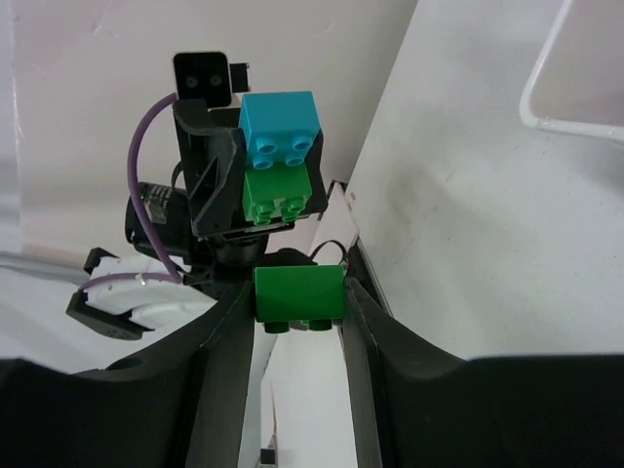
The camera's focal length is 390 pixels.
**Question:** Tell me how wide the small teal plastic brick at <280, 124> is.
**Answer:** 3.3 cm

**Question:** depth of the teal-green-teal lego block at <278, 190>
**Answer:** 19.2 cm

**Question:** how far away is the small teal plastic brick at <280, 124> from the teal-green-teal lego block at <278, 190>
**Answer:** 3.7 cm

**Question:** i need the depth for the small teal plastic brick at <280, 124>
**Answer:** 16.5 cm

